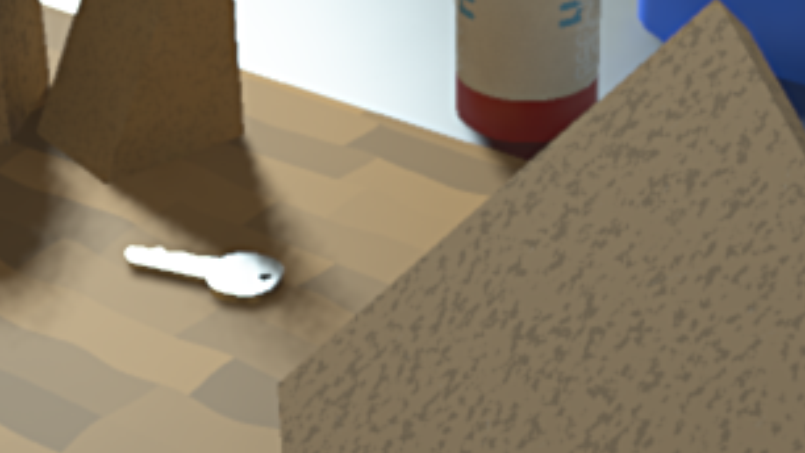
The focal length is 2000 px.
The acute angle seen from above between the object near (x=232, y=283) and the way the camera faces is 67°.
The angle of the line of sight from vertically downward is 59°.
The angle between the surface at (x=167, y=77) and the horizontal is 90°.
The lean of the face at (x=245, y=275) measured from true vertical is 89°.
